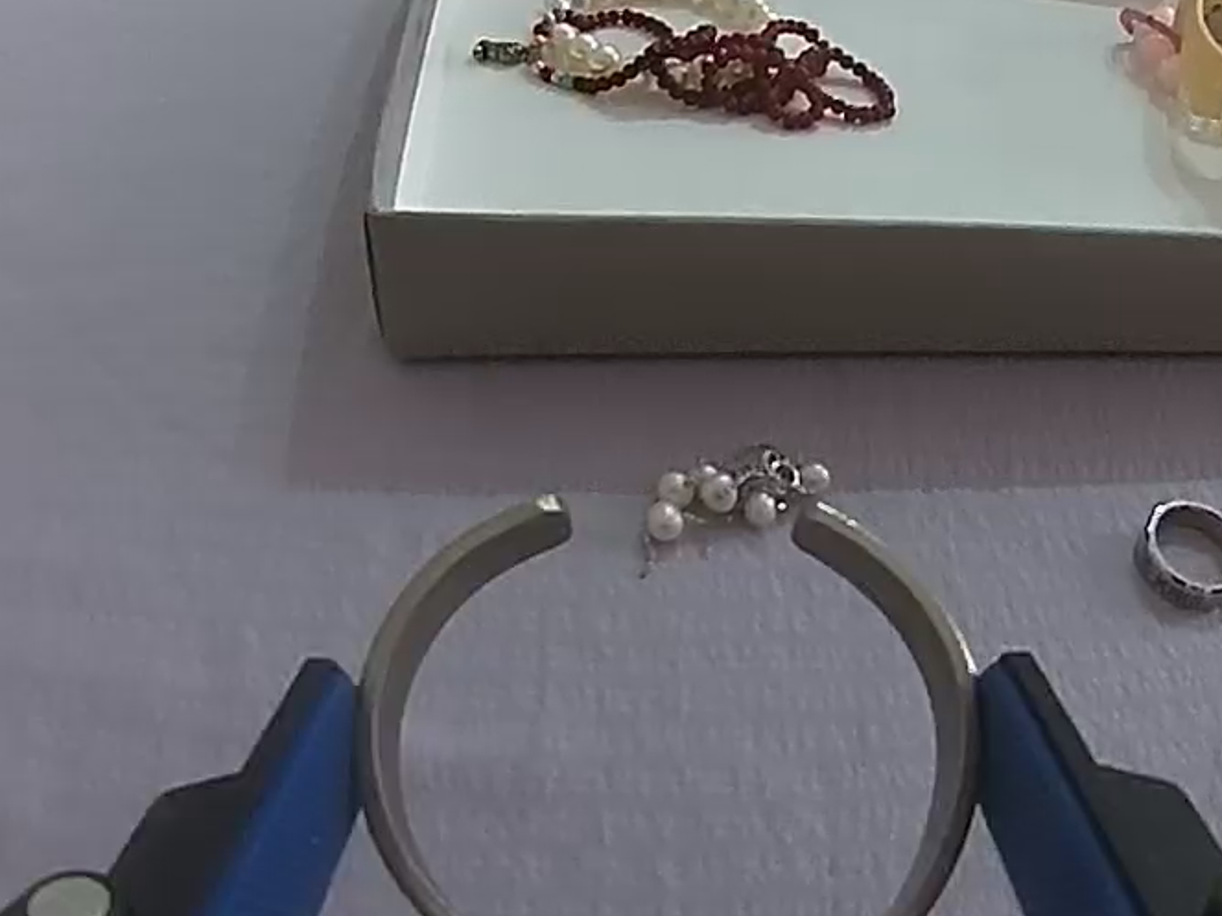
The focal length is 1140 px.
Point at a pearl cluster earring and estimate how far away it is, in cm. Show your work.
Position in the image: (763, 481)
Endpoints: (645, 514), (830, 472)
Apparent size = √((830 - 645)² + (514 - 472)²) = 190 px
Physical size ≈ 3.4 cm
Distance = focal length × physical size / apparent size = 1140 × 3.4 / 190 = 20.4 cm
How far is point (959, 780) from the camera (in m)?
0.11
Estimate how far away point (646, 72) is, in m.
0.29
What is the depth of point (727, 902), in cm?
14.6
